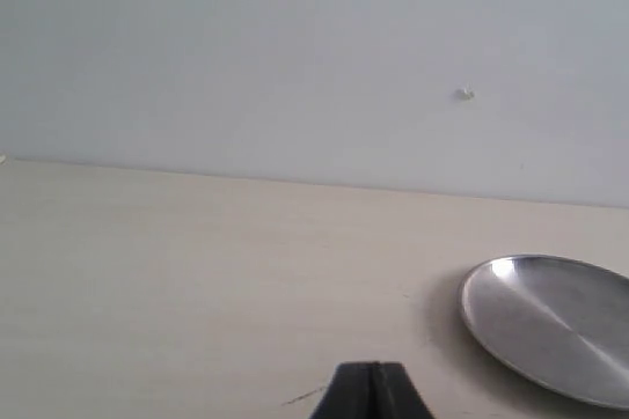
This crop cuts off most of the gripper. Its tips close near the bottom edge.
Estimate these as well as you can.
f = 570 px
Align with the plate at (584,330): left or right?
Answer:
right
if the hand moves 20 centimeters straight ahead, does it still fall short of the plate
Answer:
Yes.
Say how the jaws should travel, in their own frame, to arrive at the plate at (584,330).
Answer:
Right 17.8 centimeters / down 15.6 centimeters / forward 32.3 centimeters.
